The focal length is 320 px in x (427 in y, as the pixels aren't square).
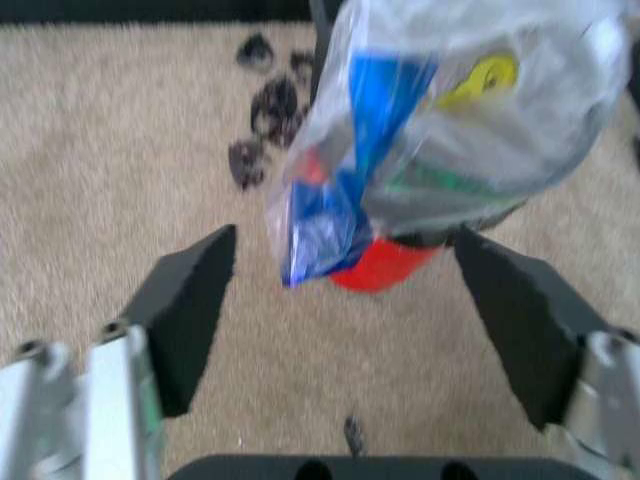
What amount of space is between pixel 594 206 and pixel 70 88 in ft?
2.80

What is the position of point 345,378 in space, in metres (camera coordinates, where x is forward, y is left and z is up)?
(0.407, -0.034, -0.129)

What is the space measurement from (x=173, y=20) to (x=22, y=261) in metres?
0.33

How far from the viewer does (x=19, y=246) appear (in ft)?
1.25

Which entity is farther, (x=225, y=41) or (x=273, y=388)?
(x=225, y=41)

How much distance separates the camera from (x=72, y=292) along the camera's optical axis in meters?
0.38

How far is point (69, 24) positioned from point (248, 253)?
1.243 ft

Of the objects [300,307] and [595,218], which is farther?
[595,218]

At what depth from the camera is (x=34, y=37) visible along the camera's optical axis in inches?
18.50

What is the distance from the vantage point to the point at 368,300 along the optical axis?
44.5 cm

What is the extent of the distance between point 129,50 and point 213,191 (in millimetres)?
224

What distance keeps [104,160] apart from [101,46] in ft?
0.51

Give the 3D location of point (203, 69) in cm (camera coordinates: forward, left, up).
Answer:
(51.2, 18.1, 20.2)

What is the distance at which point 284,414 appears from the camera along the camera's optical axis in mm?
380

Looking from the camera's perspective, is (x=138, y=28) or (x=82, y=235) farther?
(x=138, y=28)

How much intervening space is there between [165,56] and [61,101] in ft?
0.49

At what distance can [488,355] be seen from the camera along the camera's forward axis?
446 mm

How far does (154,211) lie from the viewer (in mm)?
428

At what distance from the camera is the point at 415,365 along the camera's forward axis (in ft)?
1.40

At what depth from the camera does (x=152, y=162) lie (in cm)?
44.9

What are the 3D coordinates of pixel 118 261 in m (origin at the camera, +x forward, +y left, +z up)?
(0.400, 0.247, -0.019)
